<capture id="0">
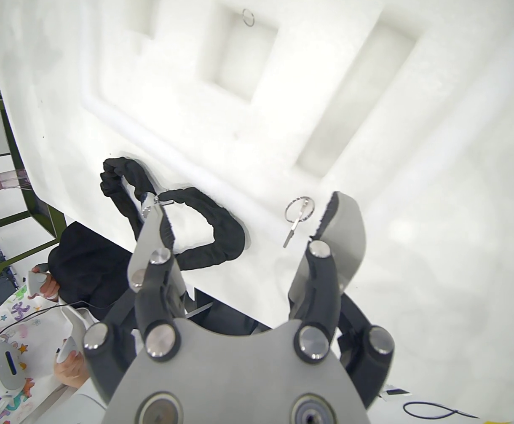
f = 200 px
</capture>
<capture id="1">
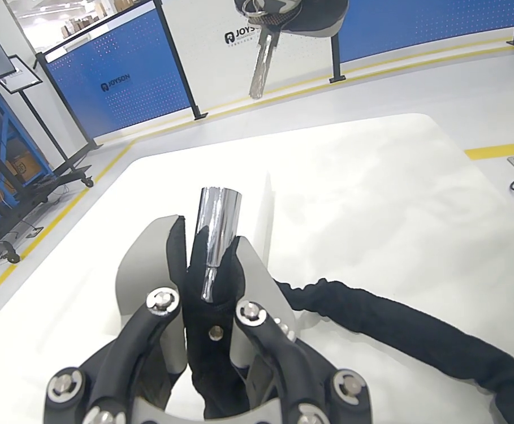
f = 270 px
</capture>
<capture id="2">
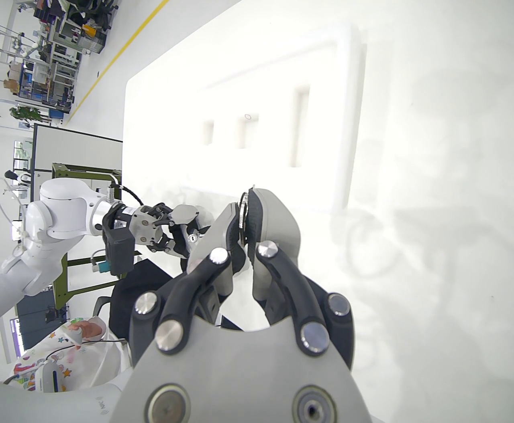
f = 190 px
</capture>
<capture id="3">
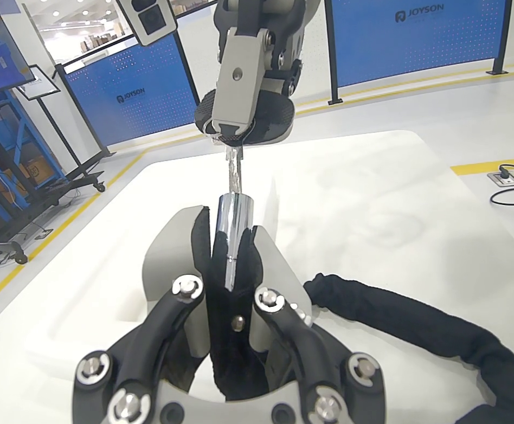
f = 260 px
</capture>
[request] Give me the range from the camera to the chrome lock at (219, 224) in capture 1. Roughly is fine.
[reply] Roughly 11 centimeters from the viewpoint.
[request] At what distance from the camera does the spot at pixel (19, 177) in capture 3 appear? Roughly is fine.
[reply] Roughly 200 centimeters.
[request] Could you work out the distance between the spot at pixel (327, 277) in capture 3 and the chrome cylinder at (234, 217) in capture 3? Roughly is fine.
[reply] Roughly 17 centimeters in a straight line.
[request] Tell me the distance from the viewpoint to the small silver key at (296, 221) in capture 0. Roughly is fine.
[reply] It's roughly 20 centimeters from the lens.
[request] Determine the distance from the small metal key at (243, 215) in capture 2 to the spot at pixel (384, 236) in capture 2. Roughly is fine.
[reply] About 18 centimeters.
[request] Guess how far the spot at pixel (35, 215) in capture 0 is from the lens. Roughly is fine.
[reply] Estimated at 102 centimeters.
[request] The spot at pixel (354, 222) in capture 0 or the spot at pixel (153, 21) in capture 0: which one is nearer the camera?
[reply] It looks like the spot at pixel (354, 222) in capture 0 is nearer.
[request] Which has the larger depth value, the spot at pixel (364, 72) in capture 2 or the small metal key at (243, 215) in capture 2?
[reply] That would be the spot at pixel (364, 72) in capture 2.
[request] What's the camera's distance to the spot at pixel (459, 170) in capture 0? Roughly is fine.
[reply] 13 centimeters.
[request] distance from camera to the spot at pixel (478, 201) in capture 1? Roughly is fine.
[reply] Roughly 32 centimeters from the viewpoint.
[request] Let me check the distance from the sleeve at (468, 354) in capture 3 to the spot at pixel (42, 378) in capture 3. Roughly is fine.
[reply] Roughly 36 centimeters.
